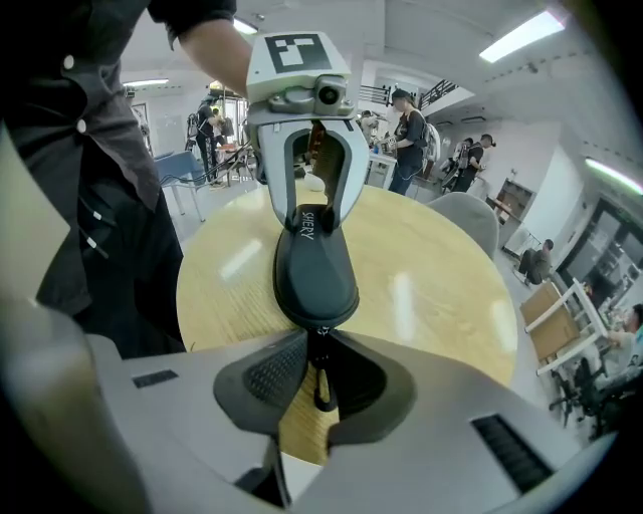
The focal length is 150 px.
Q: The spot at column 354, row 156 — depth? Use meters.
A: 0.124 meters
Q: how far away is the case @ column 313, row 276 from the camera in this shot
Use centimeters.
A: 10.6 centimeters
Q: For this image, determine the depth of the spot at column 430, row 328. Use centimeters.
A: 12.6 centimeters
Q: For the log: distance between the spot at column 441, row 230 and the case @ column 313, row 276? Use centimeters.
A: 36.2 centimeters
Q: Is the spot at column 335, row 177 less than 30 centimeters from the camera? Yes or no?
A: Yes
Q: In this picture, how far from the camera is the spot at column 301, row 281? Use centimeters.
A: 10.3 centimeters
